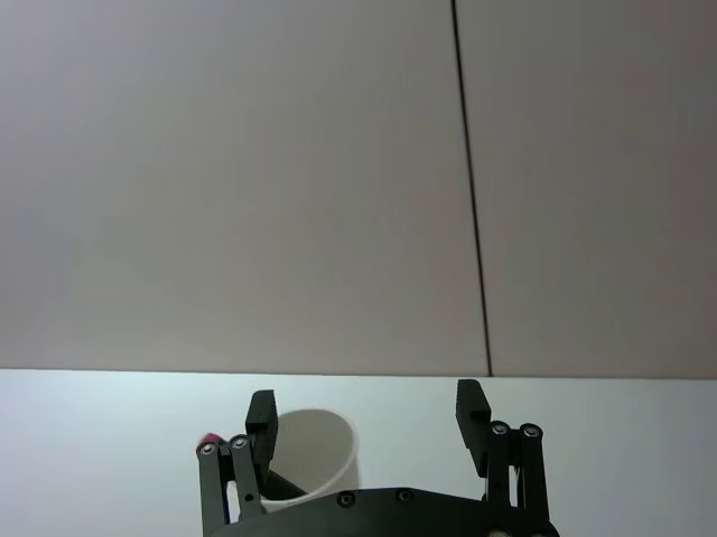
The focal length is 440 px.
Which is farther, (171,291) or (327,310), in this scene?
(171,291)

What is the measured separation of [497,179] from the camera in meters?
0.413

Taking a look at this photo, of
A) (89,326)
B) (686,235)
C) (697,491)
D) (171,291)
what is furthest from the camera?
(89,326)

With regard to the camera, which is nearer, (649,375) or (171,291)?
(649,375)

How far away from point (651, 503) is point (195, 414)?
1.574ft

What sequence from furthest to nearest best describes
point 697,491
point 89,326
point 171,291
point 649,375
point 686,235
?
point 89,326 → point 171,291 → point 649,375 → point 686,235 → point 697,491

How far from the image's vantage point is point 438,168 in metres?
0.425

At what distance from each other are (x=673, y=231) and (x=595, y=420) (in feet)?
0.618

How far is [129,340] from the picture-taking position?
2.163 feet

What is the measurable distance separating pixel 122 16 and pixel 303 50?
201mm

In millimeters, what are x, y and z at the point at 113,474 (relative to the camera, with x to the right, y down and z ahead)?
(-267, 227, 481)

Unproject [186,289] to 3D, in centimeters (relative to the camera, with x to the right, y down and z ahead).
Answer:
(-22.5, 2.7, 58.5)

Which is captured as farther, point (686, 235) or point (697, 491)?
point (686, 235)

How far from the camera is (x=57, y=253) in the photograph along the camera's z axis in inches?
24.37

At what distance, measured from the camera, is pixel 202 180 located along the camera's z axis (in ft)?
1.664

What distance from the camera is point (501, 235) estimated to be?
0.434 m

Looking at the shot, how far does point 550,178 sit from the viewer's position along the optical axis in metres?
0.398

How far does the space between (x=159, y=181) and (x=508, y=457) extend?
50.1cm

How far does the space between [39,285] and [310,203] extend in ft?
1.557

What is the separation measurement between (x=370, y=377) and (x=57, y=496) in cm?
36.4

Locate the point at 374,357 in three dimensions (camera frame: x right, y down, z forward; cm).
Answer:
(2.3, 10.9, 54.2)

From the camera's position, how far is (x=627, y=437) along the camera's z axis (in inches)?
15.46

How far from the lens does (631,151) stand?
37.0 cm
